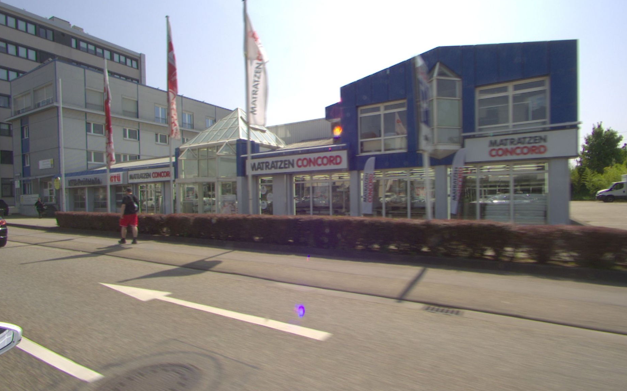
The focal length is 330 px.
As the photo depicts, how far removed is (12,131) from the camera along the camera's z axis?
41.9 meters

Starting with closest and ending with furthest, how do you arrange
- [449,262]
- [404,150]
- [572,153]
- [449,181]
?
[449,262] → [572,153] → [449,181] → [404,150]

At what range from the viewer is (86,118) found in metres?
33.5

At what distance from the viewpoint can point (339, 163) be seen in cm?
1592

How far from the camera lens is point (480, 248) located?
689 cm

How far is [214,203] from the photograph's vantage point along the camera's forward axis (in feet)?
74.3

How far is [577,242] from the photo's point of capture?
5.79m

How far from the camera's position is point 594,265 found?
589cm

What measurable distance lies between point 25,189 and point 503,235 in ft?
149

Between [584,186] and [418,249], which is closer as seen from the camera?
[418,249]

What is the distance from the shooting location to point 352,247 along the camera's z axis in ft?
26.4

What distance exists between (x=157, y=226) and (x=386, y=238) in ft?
28.5

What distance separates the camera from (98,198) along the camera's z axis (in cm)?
3416

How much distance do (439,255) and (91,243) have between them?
1114cm

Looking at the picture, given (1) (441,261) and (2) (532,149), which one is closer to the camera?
(1) (441,261)

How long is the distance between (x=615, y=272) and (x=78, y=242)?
1451 centimetres

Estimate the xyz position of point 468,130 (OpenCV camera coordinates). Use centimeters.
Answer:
(624, -253, 1334)

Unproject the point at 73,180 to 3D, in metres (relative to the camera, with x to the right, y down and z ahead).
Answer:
(-20.85, -1.21, 29.15)

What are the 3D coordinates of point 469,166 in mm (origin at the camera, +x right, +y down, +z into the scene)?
(6382, -1135, 13593)

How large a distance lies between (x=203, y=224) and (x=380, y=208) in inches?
424

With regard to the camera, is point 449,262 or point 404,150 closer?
point 449,262

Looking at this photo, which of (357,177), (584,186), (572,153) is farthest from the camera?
(584,186)

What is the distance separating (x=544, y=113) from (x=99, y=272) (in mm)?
15098
